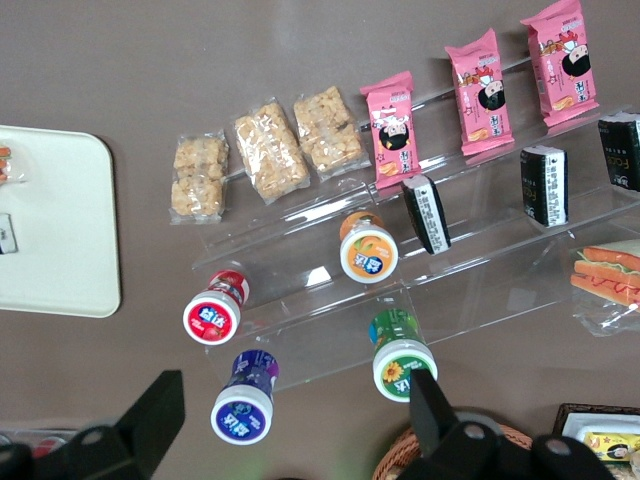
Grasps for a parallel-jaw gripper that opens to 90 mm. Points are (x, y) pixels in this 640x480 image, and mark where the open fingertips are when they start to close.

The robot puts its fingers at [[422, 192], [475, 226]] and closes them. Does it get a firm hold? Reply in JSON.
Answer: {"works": false, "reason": "finger_hits_object"}

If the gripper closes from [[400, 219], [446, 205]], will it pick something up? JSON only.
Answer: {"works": true}

